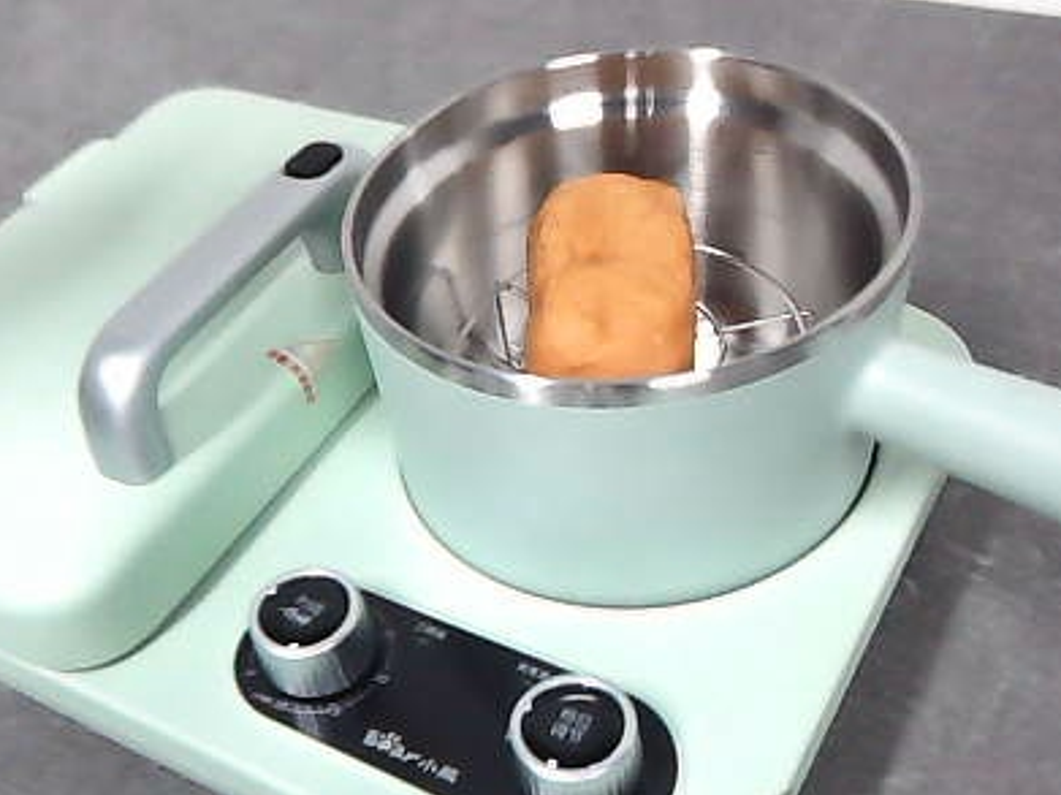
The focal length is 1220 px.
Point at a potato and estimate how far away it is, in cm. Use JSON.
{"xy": [611, 278], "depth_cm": 32.2}
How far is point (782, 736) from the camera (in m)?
0.321
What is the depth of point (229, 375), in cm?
38.6
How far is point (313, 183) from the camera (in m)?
0.388
